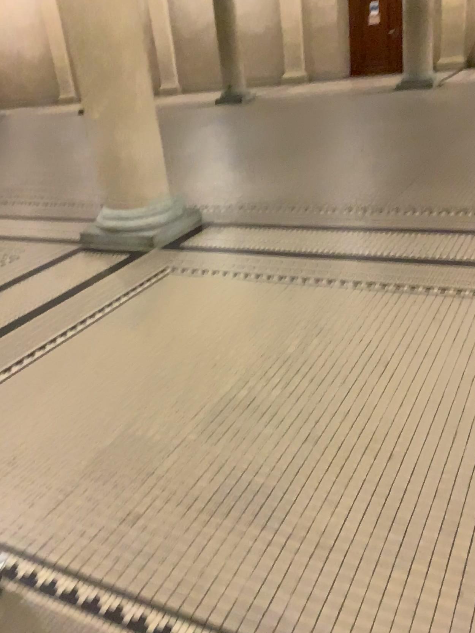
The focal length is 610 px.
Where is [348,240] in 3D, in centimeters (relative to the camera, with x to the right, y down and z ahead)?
(78, -53, 426)

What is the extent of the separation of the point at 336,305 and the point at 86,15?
2.68 m

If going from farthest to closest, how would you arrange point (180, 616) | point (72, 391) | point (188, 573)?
point (72, 391), point (188, 573), point (180, 616)

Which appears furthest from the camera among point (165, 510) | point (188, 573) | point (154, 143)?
point (154, 143)

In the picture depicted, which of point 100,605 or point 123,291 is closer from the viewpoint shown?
point 100,605

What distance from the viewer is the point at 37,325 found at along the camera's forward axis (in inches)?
140

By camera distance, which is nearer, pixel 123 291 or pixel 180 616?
pixel 180 616

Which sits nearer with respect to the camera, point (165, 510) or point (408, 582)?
point (408, 582)

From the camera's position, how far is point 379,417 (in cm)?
233

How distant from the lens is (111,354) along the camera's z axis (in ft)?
10.2

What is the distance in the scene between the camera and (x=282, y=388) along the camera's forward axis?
8.53ft

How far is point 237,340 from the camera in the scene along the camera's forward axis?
305cm

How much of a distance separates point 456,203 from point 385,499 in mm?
3504

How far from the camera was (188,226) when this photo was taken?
187 inches

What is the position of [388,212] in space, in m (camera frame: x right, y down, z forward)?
(1.20, -0.83, 4.84)

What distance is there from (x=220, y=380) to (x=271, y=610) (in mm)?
1241

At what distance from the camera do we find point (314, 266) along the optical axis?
3.77 meters

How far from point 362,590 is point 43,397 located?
5.65ft

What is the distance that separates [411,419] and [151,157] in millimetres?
3244

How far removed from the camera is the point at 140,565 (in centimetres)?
177

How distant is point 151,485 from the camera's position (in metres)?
2.10

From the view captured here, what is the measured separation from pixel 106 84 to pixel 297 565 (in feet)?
11.9

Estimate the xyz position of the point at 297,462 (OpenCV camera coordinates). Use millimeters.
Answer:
(211, 517, 2141)
